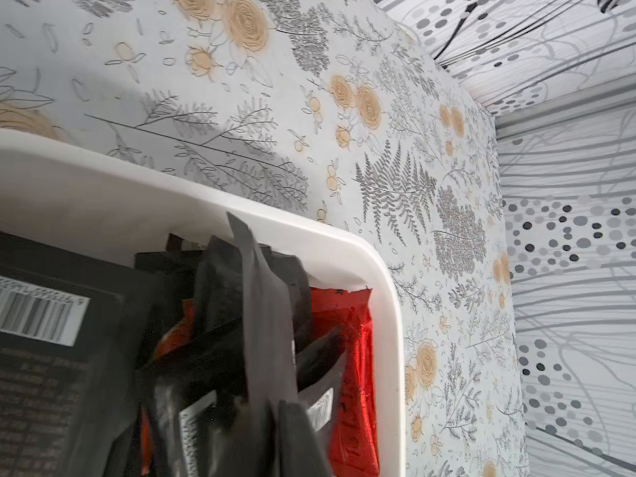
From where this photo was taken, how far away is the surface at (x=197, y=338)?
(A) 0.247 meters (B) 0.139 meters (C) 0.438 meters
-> (B) 0.139 meters
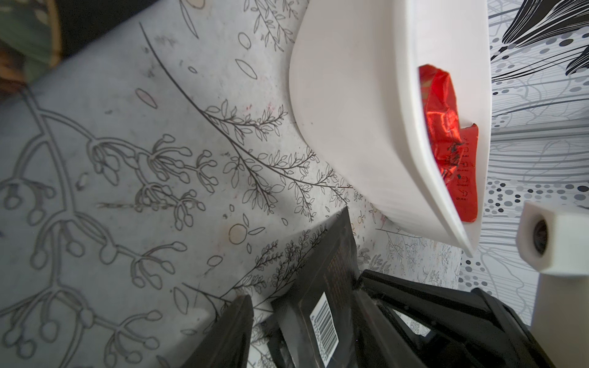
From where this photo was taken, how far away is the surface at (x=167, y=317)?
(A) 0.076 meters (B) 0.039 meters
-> (A) 0.076 meters
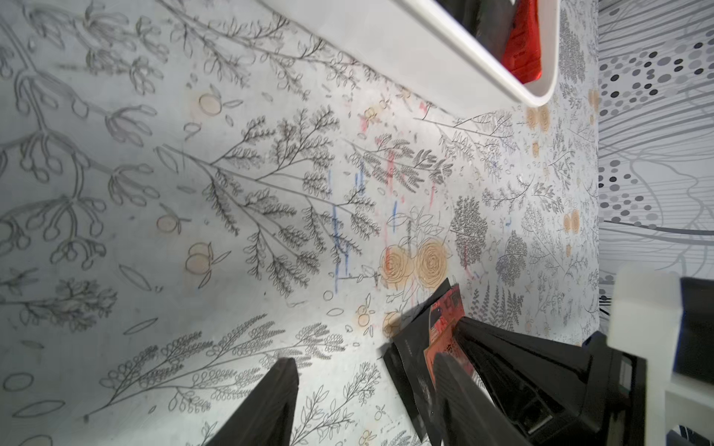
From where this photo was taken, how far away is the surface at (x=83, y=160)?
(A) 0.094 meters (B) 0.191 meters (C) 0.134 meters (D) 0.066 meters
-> (A) 0.094 meters
